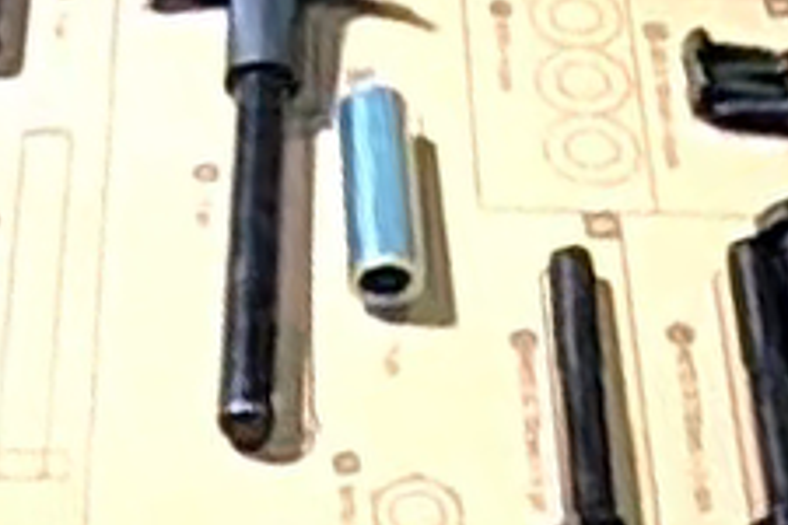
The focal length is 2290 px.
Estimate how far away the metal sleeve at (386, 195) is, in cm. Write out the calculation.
Edges: (372, 80), (391, 311)
Physical size ≈ 4.9 cm
Size in the image = √((391 − 372)² + (311 − 80)²) = 232 px
Distance = focal length × physical size ÷ size in the image = 2290 × 4.9 ÷ 232 = 48.4 cm
